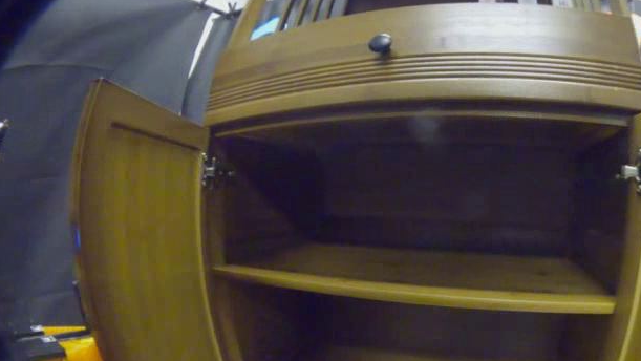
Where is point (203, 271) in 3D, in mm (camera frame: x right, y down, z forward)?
(-199, 148, 509)

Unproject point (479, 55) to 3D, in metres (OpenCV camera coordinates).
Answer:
(0.161, -0.169, 0.330)

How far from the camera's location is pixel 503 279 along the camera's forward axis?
40.6 centimetres

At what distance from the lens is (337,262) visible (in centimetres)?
56.0

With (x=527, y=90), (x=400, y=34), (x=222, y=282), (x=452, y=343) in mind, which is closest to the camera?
(x=527, y=90)

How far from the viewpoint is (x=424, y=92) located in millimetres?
350

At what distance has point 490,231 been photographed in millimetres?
623

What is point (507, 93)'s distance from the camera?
1.007ft

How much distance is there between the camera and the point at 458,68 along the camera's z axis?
0.338 meters

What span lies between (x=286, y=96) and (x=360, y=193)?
0.390 meters

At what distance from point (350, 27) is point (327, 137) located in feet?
0.752

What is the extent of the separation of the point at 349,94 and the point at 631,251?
38.5 cm

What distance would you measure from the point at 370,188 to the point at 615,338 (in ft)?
1.956

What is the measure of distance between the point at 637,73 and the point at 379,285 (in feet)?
1.454

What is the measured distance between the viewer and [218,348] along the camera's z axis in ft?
1.658

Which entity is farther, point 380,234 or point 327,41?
point 380,234

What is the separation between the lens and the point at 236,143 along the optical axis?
0.584m

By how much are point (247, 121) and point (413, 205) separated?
1.360 ft

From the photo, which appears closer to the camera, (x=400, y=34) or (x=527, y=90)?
(x=527, y=90)

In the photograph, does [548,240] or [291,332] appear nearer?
[548,240]

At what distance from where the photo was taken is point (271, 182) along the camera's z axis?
0.664m

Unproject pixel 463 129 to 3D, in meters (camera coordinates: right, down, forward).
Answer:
(0.196, -0.088, 0.448)

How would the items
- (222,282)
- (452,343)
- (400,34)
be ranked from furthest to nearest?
(452,343) → (222,282) → (400,34)
